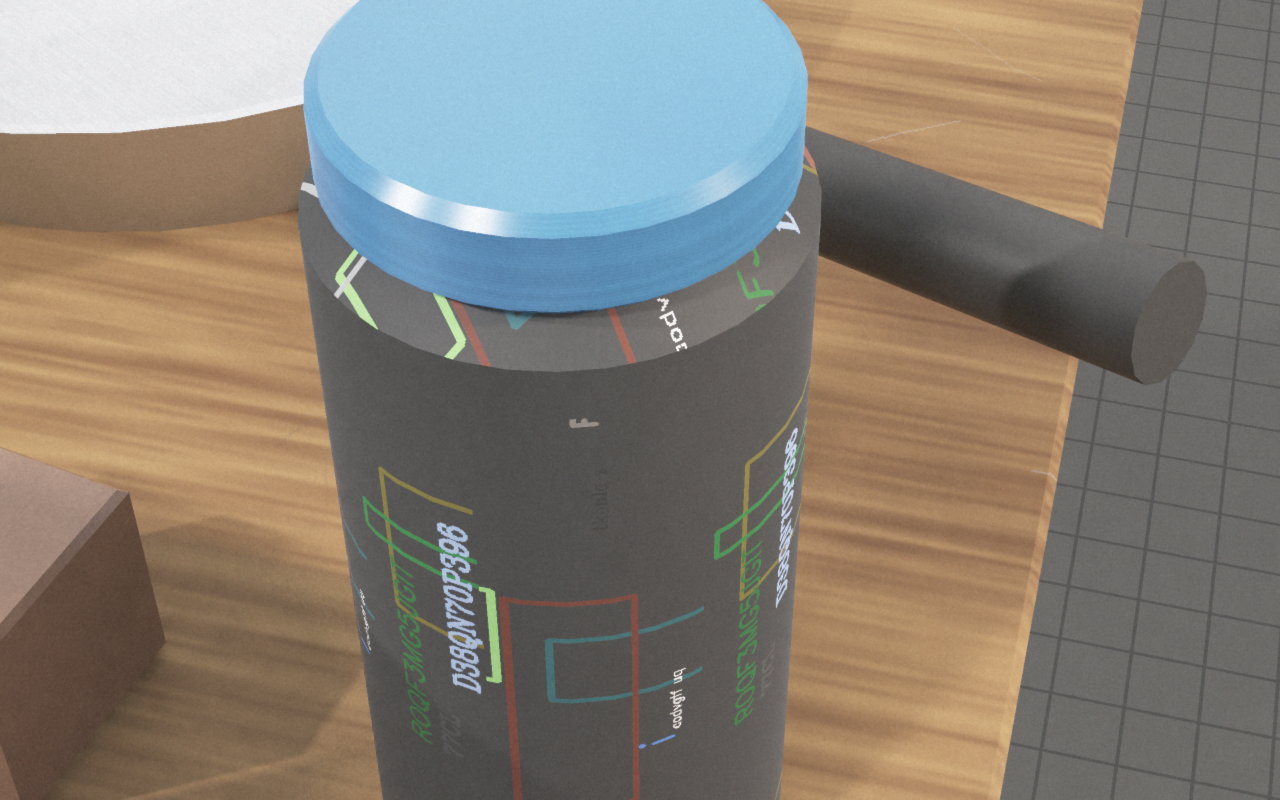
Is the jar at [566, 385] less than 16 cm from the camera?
no

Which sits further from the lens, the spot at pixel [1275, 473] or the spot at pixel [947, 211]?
the spot at pixel [1275, 473]

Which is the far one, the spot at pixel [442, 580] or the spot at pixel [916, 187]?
the spot at pixel [916, 187]

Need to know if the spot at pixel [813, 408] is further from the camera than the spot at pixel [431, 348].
yes

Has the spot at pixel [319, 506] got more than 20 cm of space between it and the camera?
yes

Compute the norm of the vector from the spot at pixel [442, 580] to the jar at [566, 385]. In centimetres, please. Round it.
about 4 cm

